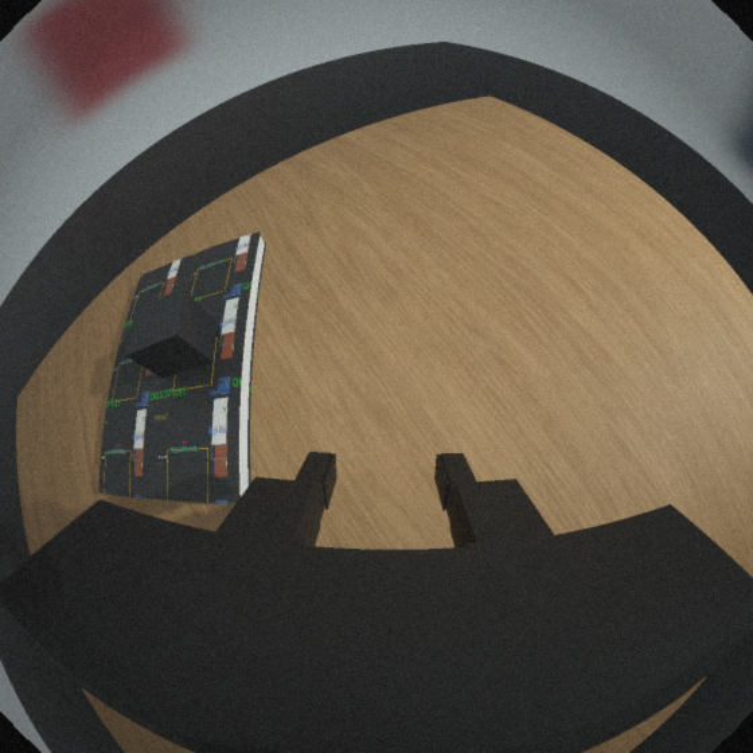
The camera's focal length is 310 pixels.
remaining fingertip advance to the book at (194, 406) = 0.06 m
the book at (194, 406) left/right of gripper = Left
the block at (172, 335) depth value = 0.16 m
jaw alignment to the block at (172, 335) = Left by 0.13 m; up by 0.05 m
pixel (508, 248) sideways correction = Right by 0.10 m
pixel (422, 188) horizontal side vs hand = Right
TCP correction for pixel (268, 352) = Left by 0.08 m; up by 0.03 m
